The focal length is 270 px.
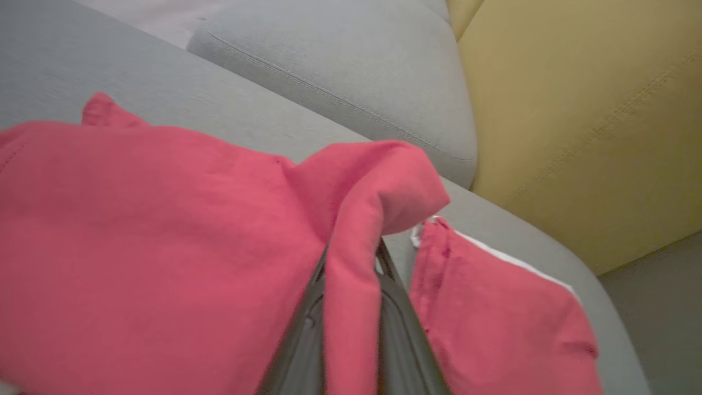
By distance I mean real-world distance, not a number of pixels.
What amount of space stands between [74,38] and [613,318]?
0.663m

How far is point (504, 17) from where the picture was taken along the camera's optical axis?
779mm

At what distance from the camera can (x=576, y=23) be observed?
450 mm

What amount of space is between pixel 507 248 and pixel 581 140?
21.9 cm

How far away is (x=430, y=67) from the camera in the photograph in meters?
0.625

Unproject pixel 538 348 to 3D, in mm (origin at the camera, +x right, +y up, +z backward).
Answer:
(122, -84, -172)

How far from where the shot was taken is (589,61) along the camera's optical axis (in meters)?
0.385

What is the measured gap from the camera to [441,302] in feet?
0.560

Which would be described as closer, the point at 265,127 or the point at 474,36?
the point at 265,127

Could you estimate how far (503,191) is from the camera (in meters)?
0.471

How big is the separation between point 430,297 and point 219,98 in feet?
0.849

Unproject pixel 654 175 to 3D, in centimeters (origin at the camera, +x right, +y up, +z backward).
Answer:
(41.8, 6.1, -35.3)

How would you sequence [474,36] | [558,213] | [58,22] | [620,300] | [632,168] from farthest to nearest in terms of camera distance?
[474,36]
[620,300]
[558,213]
[632,168]
[58,22]

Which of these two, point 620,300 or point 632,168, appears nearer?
point 632,168

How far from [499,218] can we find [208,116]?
13.67 inches

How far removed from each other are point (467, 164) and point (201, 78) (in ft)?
1.417

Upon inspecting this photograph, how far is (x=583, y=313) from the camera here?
219 millimetres

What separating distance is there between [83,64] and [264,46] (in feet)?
0.874

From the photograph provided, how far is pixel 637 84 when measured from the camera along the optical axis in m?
0.316

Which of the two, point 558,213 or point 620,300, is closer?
point 558,213

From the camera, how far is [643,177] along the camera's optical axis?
359 millimetres

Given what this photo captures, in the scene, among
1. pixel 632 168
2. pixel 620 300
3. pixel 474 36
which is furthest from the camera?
pixel 474 36

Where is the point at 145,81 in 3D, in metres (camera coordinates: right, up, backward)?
(-0.182, 0.122, -0.232)
